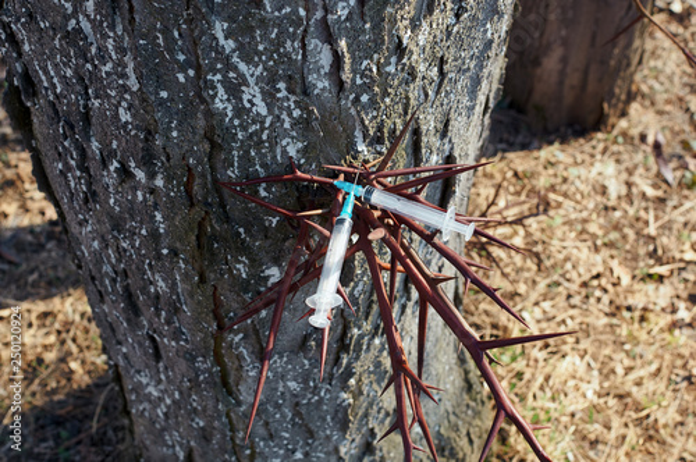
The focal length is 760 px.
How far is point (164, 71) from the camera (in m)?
0.54
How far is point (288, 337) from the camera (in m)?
0.68
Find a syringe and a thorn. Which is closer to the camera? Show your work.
Syringe: at (331, 267), depth ≈ 53.9 cm
Thorn: at (518, 340), depth ≈ 47.0 cm
Compare the depths: 47.0 < 53.9
Closer: thorn
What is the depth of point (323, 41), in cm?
53.5
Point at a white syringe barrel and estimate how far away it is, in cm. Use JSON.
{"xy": [418, 212], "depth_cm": 56.0}
